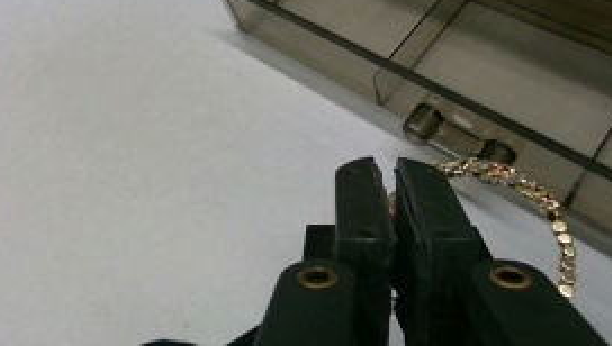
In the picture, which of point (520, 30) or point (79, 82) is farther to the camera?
point (79, 82)

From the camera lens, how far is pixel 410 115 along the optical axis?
0.152 m

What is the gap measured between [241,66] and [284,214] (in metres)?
0.072

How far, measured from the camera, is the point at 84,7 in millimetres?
248

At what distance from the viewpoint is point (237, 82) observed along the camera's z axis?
0.657 feet

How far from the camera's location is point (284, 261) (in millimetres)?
158

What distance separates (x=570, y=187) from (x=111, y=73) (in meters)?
0.189

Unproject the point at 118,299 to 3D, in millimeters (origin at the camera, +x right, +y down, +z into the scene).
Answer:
(-61, 42, 166)

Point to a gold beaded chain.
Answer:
[552, 207]

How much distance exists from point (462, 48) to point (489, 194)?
6.2 cm

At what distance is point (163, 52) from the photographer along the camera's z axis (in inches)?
8.64

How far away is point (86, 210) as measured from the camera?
0.613 feet

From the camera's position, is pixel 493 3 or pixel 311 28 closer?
pixel 311 28

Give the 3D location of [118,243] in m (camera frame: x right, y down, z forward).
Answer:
(-0.065, 0.025, 0.177)

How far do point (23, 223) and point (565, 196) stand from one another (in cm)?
19.0

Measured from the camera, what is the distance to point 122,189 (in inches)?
7.38

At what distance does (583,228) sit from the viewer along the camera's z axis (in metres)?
0.141

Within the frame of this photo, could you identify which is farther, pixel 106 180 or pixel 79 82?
pixel 79 82
